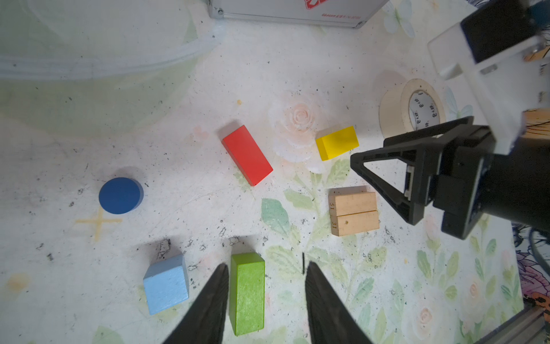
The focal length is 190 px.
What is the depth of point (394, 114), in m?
0.301
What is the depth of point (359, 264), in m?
0.279
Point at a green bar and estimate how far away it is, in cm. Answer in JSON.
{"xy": [247, 293], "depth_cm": 18.8}
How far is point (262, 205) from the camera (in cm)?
23.3
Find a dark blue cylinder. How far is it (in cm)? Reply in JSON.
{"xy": [120, 195], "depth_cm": 17.0}
